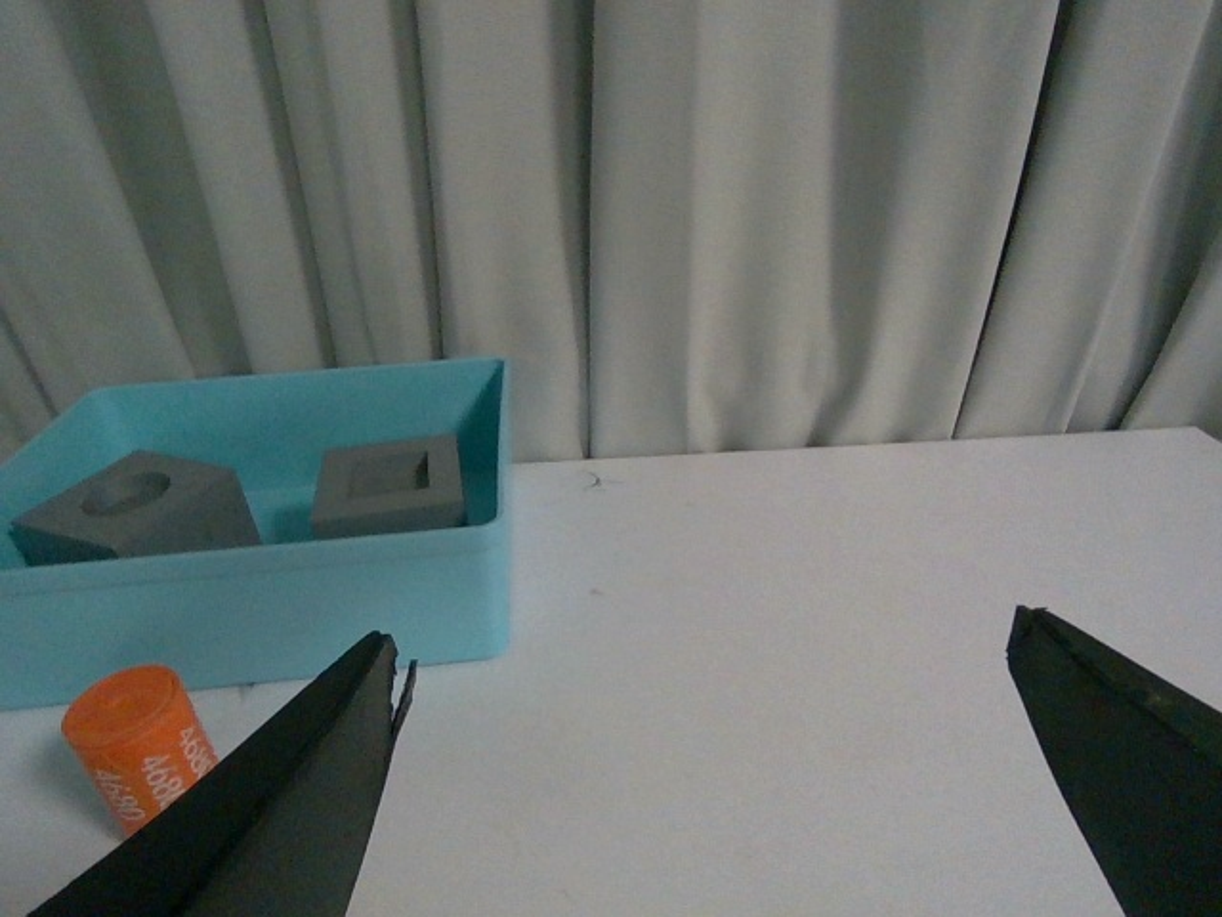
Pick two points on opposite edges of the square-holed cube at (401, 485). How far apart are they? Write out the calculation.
Real span ≈ 8.8 cm
Endpoints: (316, 495), (460, 479)
Apparent span = √((460 − 316)² + (495 − 479)²) = 145 px
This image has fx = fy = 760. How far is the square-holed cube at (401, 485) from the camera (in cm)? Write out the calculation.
Depth = focal length × real span ÷ apparent span = 760 × 8.8 ÷ 145 = 46.1 cm
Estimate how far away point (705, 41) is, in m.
0.471
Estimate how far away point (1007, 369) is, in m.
0.628
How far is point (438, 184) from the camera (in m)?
0.522
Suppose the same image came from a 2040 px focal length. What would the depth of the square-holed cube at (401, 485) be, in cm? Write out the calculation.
Depth = focal length × real span ÷ apparent span = 2040 × 8.8 ÷ 145 = 123.8 cm
